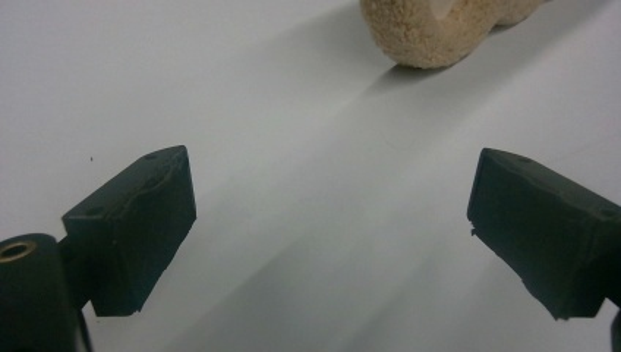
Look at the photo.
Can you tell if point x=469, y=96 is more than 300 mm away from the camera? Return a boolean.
false
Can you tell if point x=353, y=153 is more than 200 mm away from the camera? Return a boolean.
false
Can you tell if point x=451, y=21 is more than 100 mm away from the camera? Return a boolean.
true
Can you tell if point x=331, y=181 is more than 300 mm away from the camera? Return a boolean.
false
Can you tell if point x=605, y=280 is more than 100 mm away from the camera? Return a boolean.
false
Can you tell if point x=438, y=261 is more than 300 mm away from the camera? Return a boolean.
false
